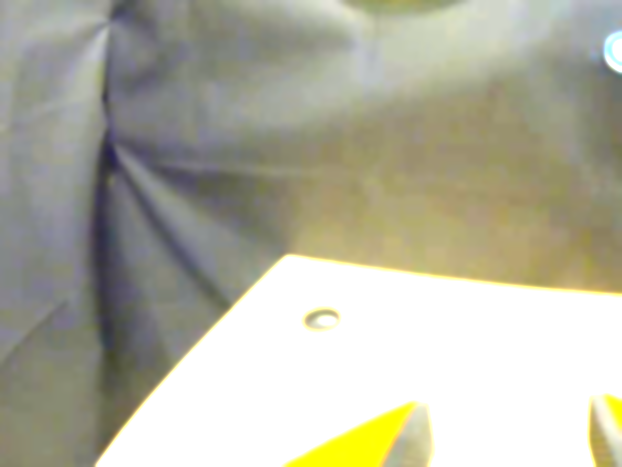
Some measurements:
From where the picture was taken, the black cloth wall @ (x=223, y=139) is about 28 inches away.
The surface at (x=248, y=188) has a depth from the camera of 28 inches.
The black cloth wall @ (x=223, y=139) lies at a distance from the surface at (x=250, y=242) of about 8 inches.
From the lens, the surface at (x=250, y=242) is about 31 inches away.
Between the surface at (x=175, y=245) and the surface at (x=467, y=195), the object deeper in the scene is the surface at (x=175, y=245).
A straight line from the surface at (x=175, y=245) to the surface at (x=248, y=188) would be 11 inches long.
